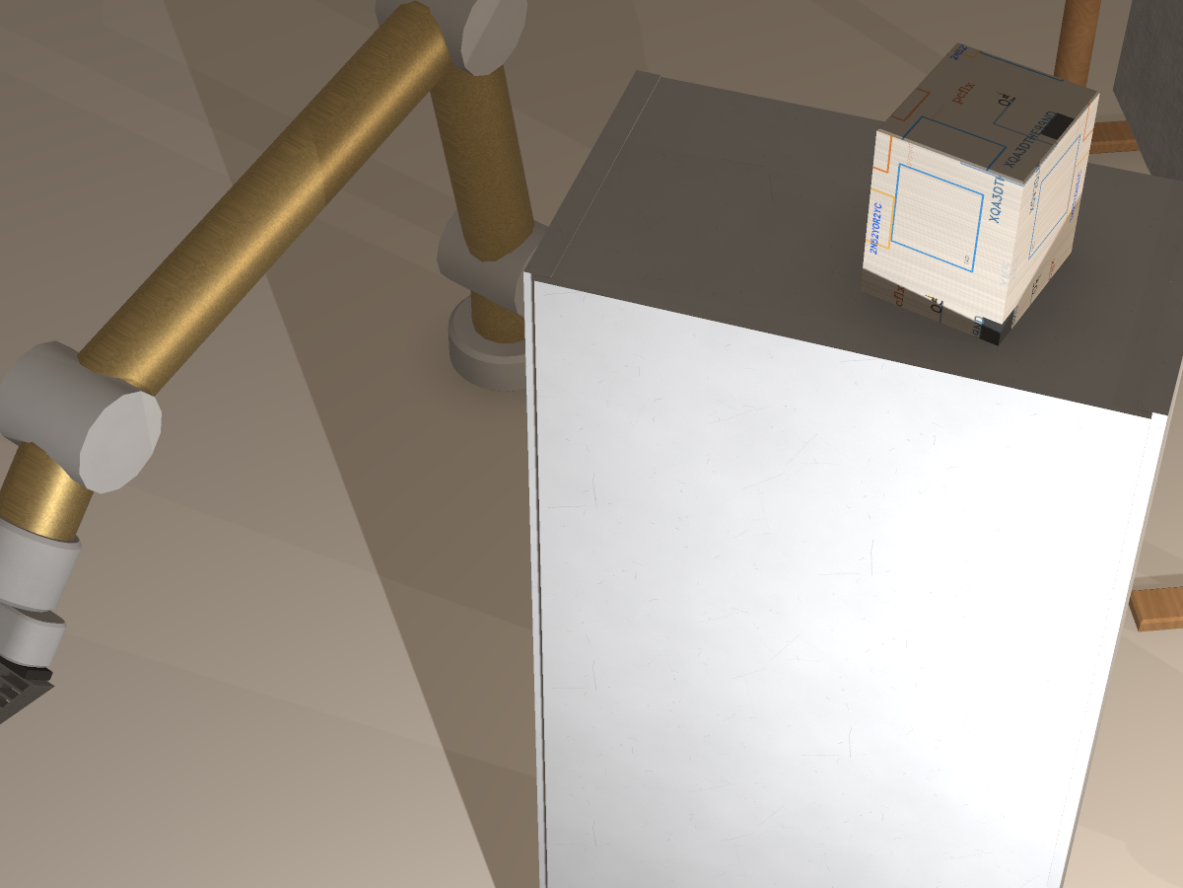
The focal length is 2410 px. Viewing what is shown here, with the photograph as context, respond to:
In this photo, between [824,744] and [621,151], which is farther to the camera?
[824,744]

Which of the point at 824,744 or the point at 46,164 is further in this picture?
the point at 46,164

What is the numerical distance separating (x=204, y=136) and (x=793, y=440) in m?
1.11

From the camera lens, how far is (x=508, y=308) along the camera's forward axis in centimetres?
173.7

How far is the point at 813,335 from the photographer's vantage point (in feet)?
3.24

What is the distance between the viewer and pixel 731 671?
114.0 centimetres

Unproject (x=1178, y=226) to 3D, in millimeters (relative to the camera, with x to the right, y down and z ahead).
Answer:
(253, -94, 1037)

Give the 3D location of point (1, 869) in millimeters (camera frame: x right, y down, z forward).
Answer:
(-364, 262, 1488)

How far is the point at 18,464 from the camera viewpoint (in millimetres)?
1432

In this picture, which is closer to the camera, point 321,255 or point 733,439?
point 733,439

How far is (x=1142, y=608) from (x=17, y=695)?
0.74 m

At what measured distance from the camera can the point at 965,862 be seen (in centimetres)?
118.0

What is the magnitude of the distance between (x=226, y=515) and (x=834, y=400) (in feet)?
2.60

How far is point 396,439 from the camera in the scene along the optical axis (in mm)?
1759

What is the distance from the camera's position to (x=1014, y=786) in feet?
3.70

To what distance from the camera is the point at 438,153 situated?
200.3 cm

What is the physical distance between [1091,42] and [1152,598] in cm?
51.7
